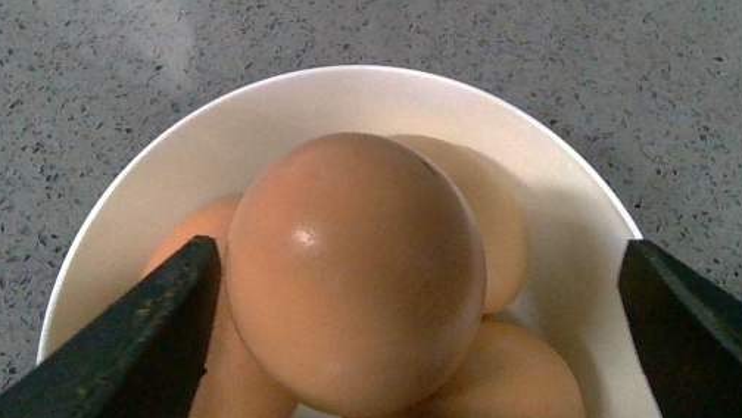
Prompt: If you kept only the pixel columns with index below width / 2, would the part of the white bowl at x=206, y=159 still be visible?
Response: Yes

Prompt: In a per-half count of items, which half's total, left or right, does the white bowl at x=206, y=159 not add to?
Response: Right

